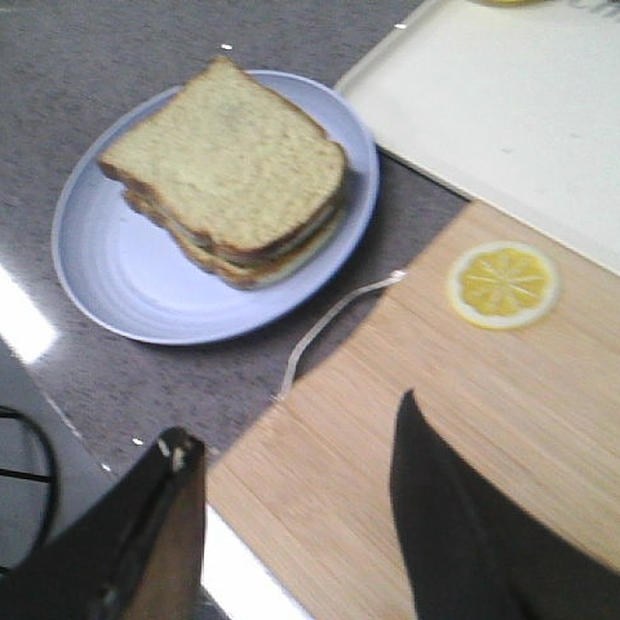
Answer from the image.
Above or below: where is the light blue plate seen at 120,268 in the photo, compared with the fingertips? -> In the photo, the light blue plate seen at 120,268 is above the fingertips.
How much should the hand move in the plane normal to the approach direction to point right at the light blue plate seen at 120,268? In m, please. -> Shift 0.12 m left and 0.07 m down.
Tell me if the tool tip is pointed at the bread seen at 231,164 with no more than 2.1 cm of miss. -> no
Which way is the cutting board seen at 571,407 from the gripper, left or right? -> Confirmed: right.
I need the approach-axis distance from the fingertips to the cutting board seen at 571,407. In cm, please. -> Approximately 18 cm.
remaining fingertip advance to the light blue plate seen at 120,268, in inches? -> About 13 in, forward only.
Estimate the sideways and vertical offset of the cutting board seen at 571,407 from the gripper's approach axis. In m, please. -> You'd move 0.14 m right and 0.09 m down.
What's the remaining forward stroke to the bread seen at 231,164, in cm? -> It's 30 cm.
